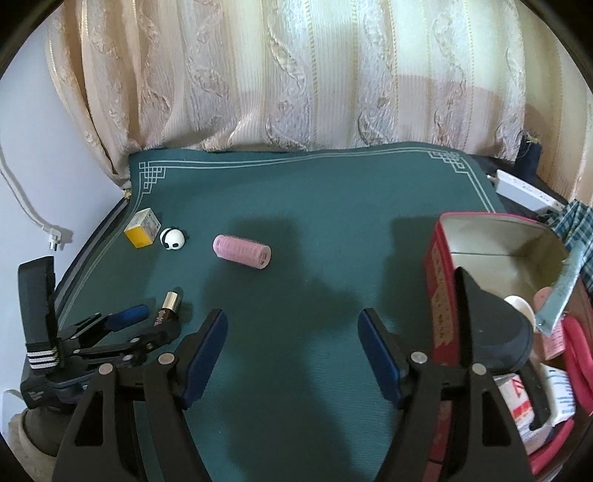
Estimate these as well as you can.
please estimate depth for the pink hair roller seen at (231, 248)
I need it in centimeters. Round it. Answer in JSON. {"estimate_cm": 25}
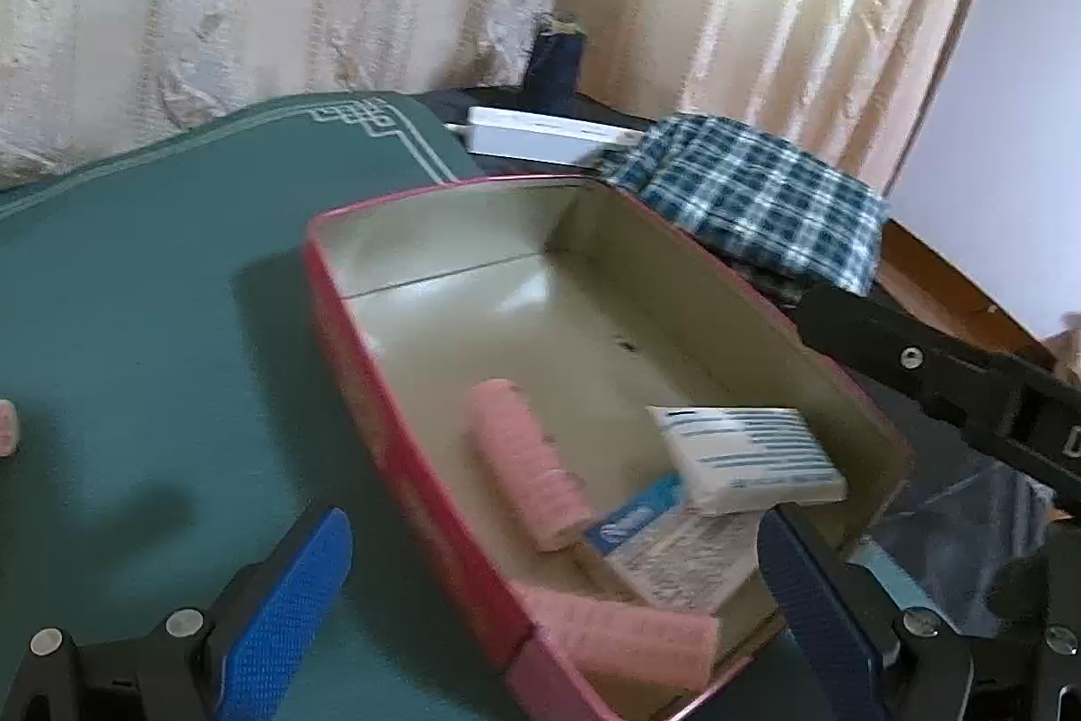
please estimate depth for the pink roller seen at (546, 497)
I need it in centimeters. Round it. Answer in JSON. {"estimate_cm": 19}
